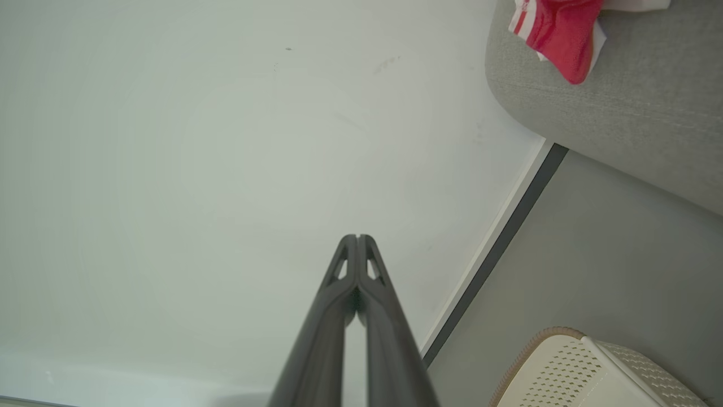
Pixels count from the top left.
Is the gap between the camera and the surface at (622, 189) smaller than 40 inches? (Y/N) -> Y
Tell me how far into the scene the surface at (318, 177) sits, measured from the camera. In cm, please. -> Its depth is about 54.6 centimetres.
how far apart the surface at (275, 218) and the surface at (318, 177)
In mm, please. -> approx 120 millimetres
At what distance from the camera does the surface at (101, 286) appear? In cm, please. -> Looks like 55.9 centimetres.
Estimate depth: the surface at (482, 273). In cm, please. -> I'd say 71.8 centimetres.
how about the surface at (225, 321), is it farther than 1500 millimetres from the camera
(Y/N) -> N
